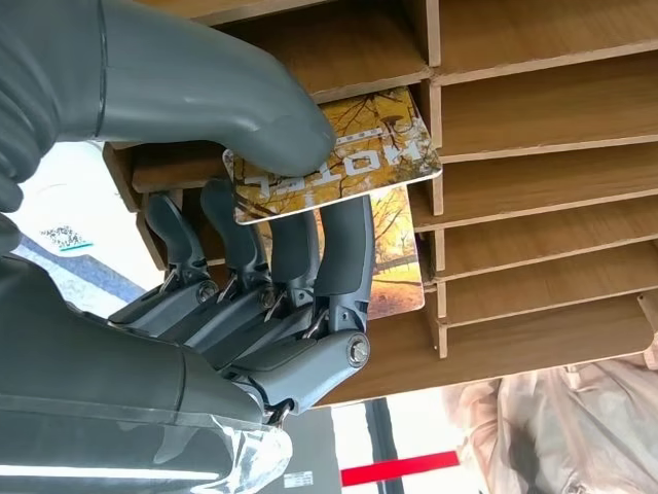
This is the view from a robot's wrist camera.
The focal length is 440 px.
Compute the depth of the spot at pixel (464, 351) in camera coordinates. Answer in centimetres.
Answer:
around 22.0 centimetres
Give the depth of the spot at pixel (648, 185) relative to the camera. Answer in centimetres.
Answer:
around 16.0 centimetres
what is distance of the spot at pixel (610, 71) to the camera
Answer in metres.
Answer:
around 0.156 metres
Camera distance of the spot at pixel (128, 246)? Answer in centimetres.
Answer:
around 27.6 centimetres
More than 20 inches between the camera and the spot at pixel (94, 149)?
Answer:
no
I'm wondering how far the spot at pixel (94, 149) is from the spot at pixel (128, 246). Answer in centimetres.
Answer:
around 8.5 centimetres
